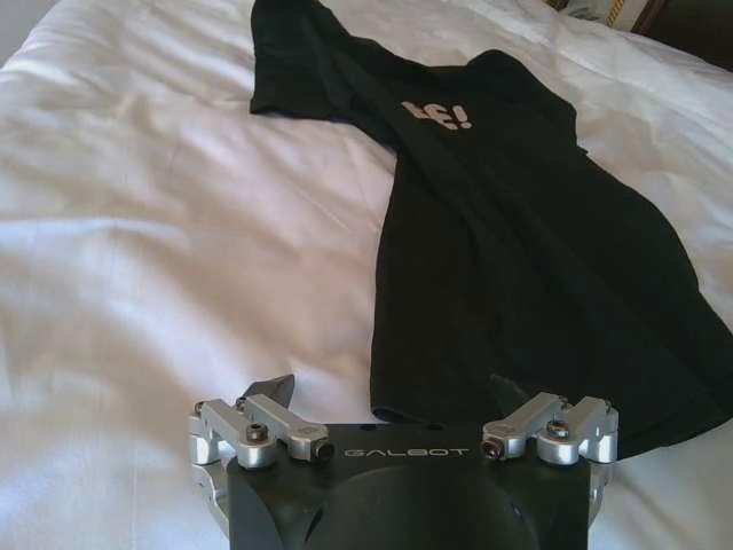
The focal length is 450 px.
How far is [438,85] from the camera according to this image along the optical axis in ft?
2.17

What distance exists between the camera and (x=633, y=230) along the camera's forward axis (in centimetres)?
40.1

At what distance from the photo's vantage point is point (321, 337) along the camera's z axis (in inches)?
9.77

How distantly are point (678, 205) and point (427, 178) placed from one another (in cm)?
42.6

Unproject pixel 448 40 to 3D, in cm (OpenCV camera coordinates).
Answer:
(17.3, -51.4, 95.8)

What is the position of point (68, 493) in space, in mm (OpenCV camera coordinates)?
(-111, 78, 165)

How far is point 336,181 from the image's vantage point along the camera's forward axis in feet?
1.17

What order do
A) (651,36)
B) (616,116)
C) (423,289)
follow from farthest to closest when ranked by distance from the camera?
(651,36), (616,116), (423,289)

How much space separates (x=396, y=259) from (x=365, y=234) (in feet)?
0.11

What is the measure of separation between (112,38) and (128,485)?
52.2 centimetres

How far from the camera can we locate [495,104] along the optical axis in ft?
2.24

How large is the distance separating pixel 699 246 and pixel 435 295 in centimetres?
43.5

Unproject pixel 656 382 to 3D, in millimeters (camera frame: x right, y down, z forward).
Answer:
(172, 60, 266)

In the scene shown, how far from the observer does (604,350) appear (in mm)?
278

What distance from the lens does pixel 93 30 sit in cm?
50.6

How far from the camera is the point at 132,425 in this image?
0.621 ft

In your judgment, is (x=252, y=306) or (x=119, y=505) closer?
(x=119, y=505)

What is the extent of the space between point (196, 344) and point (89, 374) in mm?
48

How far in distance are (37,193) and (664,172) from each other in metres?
0.78

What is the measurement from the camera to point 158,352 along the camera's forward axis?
0.725 ft

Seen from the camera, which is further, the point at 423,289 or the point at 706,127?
the point at 706,127

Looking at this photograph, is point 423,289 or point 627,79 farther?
point 627,79

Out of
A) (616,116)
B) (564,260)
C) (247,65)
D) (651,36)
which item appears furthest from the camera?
(651,36)
